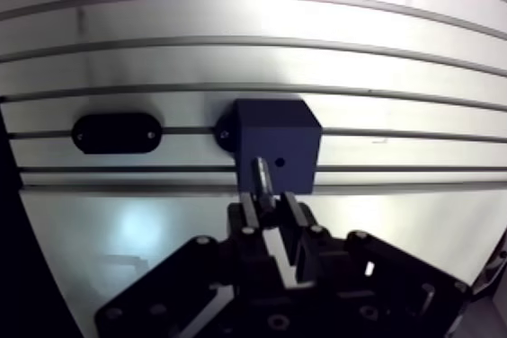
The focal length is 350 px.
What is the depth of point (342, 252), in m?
0.112
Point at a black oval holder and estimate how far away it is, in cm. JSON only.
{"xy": [120, 133], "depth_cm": 36.5}
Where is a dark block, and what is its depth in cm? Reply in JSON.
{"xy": [280, 127], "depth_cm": 30.0}
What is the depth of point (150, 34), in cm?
32.1
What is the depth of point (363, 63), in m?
0.330
